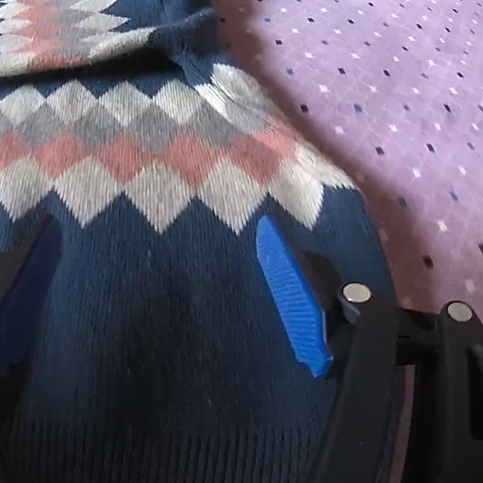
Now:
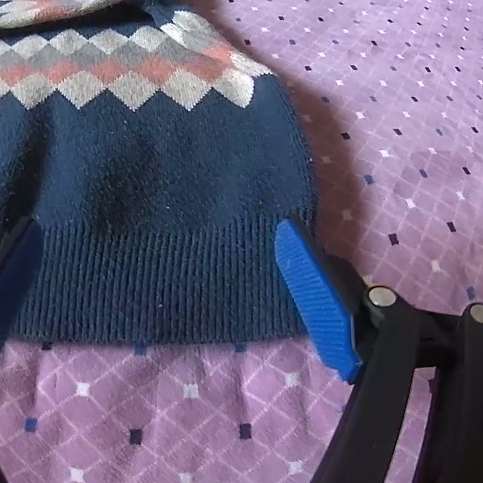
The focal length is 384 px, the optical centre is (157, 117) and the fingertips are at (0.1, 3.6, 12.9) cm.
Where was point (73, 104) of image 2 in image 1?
[75, 219]
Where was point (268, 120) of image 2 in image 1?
[342, 250]
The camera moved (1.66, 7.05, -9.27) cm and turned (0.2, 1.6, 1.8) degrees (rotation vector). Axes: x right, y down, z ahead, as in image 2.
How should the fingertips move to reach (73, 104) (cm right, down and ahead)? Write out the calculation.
Match in image 1: (75, 219)
Lens distortion: small
Corrected for the turn = (75, 219) rotated by (-0.2, -1.6, -1.8) degrees = (67, 224)
Disparity in y = 224 − 104 = 120 px
Pixels from centre = 224 − 117 = 107 px
Depth = (focal length × move down − pixels from centre × move ahead) / disparity = (384 × 7.05 − 107 × (-9.27)) / 120 = (2707.2 − (-991.89)) / 120 = 3699.09 / 120 = 30.8 cm
Right of the camera ≈ -6.9 cm
Down from the camera ≈ -1.0 cm
Offset = (right, down, depth) − fingertips = (-6.9, -1.0, 30.8) − (0.1, 3.6, 12.9) = (-7.0, -4.6, 17.9) cm
Between the fingers? no
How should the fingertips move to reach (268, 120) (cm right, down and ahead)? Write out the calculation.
Match in image 1: (342, 250)
Lens distortion: too large to triangulate
Estimated depth ≈ 26.9 cm
Right of the camera ≈ 8.0 cm
Down from the camera ≈ 0.2 cm
Offset = (right, down, depth) − fingertips = (8.0, 0.2, 26.9) − (0.1, 3.6, 12.9) = (7.9, -3.4, 14.0) cm
Between the fingers? no
